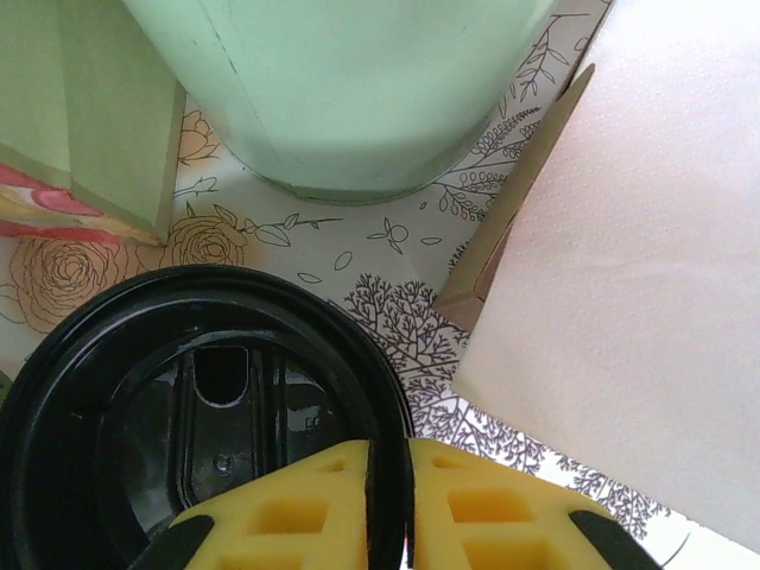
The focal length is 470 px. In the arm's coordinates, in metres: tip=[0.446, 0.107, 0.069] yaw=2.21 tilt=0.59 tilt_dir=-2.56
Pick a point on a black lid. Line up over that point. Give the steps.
Black lid: at (131, 356)
Where the gripper would land: (387, 452)
Gap right in the image ≈ -0.062 m
Gap up in the image ≈ 0.022 m
Image right, in the arm's axes = (cos(yaw), sin(yaw)) = (cos(2.21), sin(2.21)) = (-0.597, 0.803)
Image up, in the arm's axes = (-sin(yaw), cos(yaw)) = (-0.803, -0.597)
Move = gap right · image right + gap up · image up = -0.062 · (-0.597, 0.803) + 0.022 · (-0.803, -0.597) = (0.019, -0.063) m
Goal = tip + move = (0.446, 0.107) + (0.019, -0.063) = (0.465, 0.044) m
Length of the move = √(0.019² + (-0.063)²) = 0.066 m
Lined up already (within 0.02 m)? 0.066 ≥ 0.02, so no
